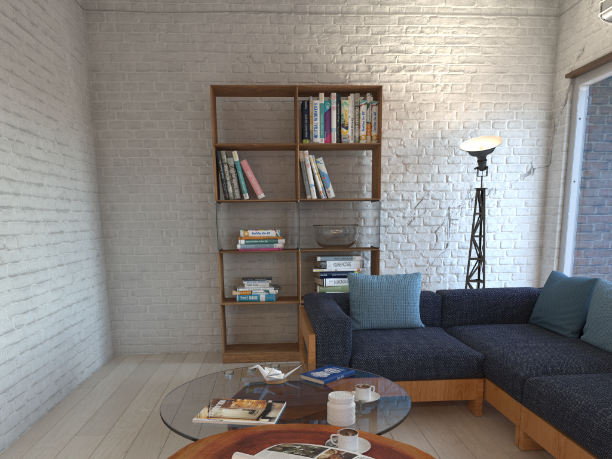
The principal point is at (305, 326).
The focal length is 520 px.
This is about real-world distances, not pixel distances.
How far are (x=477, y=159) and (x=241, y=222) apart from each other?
2.15m

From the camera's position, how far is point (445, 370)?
3.03 metres

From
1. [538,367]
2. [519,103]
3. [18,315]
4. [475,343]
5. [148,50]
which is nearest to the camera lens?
[538,367]

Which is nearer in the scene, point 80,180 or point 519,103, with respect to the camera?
point 80,180

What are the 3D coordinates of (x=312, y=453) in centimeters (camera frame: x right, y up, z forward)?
(2, -36, 150)

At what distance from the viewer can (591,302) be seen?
124 inches

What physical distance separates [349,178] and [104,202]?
2.11 metres

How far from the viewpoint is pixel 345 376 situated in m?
2.54

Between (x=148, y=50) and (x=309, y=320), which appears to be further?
(x=148, y=50)

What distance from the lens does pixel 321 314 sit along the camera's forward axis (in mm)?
3014

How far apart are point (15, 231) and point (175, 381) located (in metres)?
1.50

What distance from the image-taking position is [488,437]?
9.27 feet

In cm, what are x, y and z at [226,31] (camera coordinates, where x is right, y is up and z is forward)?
(-64, 240, 424)

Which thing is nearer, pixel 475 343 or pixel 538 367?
pixel 538 367

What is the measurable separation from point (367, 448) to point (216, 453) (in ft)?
1.58

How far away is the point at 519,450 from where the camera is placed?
8.76ft

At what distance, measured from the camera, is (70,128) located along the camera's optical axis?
12.4 feet

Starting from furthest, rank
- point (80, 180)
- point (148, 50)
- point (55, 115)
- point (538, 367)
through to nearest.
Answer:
point (148, 50) → point (80, 180) → point (55, 115) → point (538, 367)

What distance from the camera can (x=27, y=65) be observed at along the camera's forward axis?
10.3 feet

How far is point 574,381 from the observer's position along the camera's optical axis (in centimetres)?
242

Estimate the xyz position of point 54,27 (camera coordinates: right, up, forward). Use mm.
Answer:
(-1713, 2036, 3542)

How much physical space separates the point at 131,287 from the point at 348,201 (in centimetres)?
204

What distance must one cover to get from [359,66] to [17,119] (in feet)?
8.87
